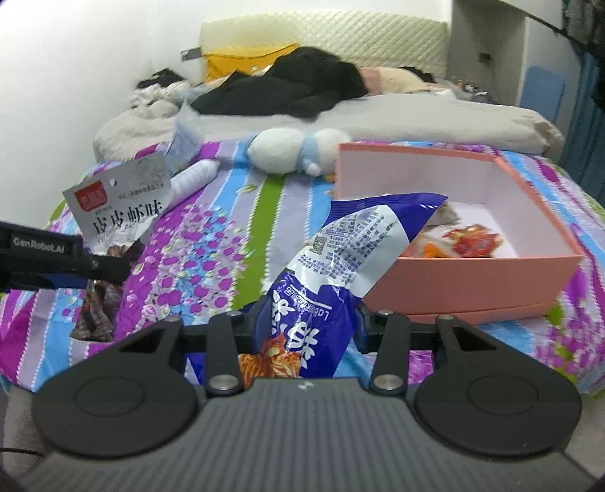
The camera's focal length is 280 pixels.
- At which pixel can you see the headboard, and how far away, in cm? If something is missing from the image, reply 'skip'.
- (324, 34), 159 centimetres
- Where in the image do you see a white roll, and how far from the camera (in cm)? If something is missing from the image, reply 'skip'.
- (197, 177), 59 centimetres
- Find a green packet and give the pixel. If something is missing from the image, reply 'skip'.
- skip
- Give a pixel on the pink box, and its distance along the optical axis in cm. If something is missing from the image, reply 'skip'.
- (472, 280), 26 centimetres
